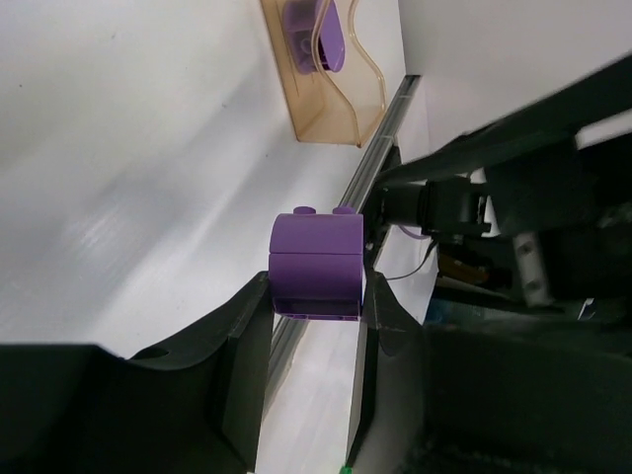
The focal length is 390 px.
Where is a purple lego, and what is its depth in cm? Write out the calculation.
Position in the image: (317, 271)
Edges: (269, 264), (362, 264)
Apparent size = 362 - 269 = 93 px
True size ≈ 3.2 cm
Depth = focal length · true size / apparent size = 390 · 3.2 / 93 = 13.4 cm
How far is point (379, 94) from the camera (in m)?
0.374
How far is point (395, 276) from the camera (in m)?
0.724
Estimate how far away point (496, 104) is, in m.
0.693
